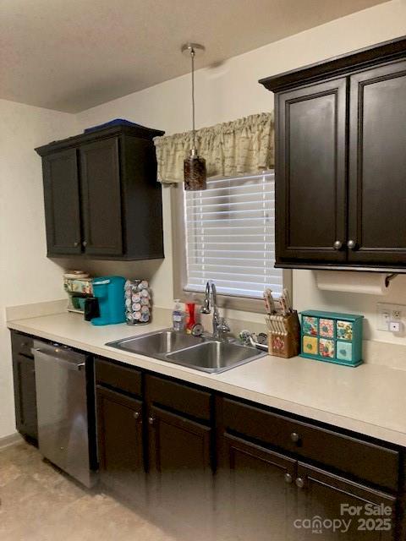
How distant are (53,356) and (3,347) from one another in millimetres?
756

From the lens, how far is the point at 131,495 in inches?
94.3

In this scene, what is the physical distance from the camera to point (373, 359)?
2.05 m

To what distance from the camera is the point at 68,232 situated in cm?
323

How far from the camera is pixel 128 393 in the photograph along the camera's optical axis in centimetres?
234

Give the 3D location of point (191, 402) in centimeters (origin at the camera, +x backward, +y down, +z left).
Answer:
(-201, 61, 5)

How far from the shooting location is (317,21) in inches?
83.4

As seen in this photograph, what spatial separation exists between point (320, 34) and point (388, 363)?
164 centimetres

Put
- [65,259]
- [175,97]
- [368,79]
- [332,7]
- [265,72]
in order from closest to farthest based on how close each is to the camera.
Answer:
[368,79] → [332,7] → [265,72] → [175,97] → [65,259]

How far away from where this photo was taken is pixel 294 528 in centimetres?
166

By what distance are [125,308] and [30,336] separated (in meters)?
0.69

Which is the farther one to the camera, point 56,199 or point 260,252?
point 56,199

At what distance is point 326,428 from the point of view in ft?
5.16

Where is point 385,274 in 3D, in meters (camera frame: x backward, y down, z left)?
(-1.89, 0.02, -0.79)

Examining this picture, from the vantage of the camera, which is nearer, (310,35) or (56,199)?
(310,35)

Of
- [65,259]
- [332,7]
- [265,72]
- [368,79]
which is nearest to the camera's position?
[368,79]

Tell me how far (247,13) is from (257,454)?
1.97m

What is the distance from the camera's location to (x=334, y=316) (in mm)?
2061

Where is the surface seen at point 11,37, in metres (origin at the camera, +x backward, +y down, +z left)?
(-2.22, -1.19, 0.98)

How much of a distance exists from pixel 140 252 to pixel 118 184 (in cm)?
46

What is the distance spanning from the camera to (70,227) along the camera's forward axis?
10.5ft

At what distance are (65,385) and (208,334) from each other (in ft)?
3.06
